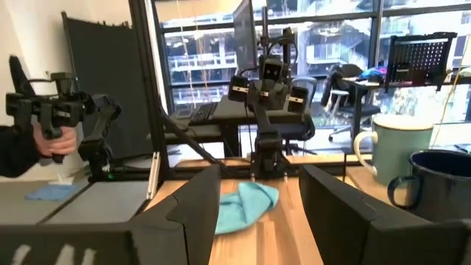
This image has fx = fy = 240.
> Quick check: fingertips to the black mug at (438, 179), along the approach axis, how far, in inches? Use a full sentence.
The forward offset of the black mug at (438, 179) from the gripper's fingertips along the gripper's pointing direction is 6.9 inches.
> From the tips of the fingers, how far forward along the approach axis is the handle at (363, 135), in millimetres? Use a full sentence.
Moving straight along its axis, the tool tip reaches the level of the handle at (363, 135) after 322 millimetres.
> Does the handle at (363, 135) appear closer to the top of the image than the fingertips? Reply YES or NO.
YES.
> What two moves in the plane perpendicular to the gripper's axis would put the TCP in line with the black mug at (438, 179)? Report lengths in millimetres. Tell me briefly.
Go 253 millimetres right and 113 millimetres down.
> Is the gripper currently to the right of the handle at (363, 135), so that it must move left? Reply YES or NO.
NO.
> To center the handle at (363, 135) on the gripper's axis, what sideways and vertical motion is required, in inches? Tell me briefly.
You'd move 8.7 inches right and 4.2 inches down.
